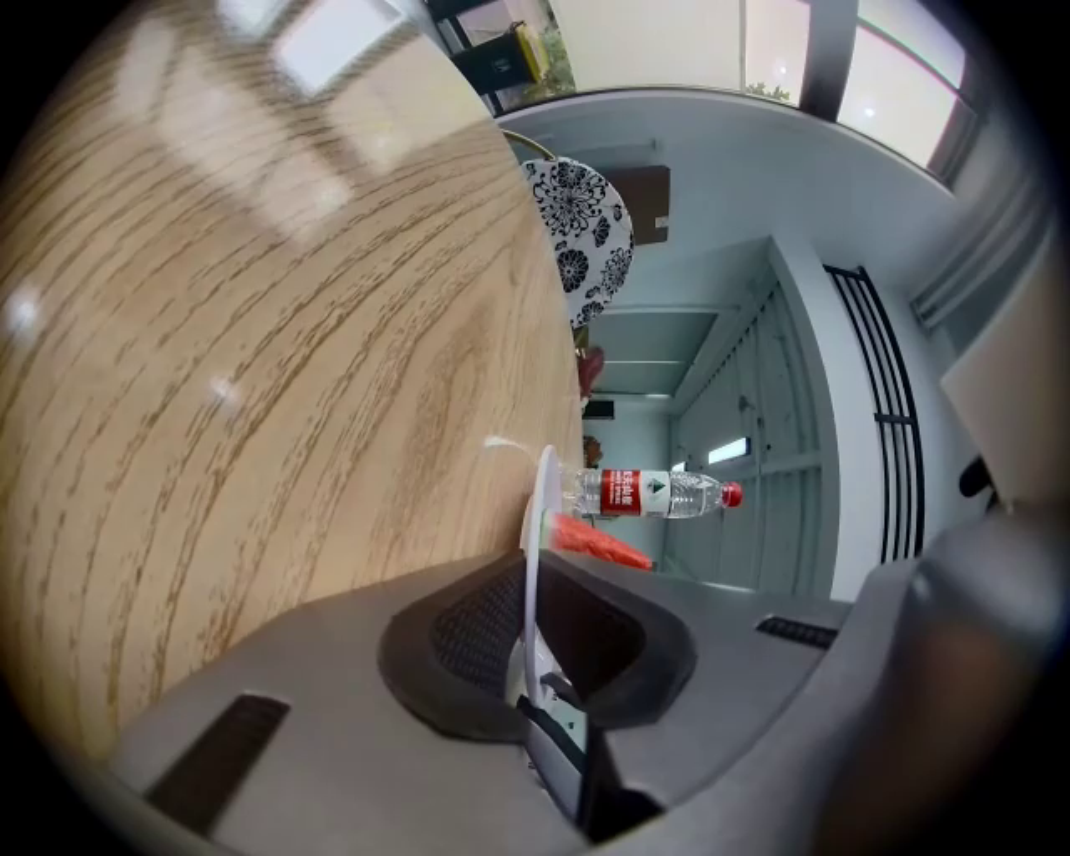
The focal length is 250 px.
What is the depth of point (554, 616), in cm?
8.7
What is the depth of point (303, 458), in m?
0.04
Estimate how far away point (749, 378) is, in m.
2.39
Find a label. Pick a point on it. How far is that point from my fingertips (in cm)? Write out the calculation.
Where the fingertips would meet: pixel (547, 541), depth ≈ 11.0 cm
Label: pixel (629, 492), depth ≈ 29.0 cm
Forward = object depth - fingertip depth = 29.0 - 11.0 = 18.0 cm
Right of the fingertips ≈ 11.3 cm
Down from the fingertips ≈ 2.8 cm
Distance = sqrt(forward^2 + right^2 + down^2) = sqrt(18.0^2 + 11.3^2 + 2.8^2) = 21.4 cm
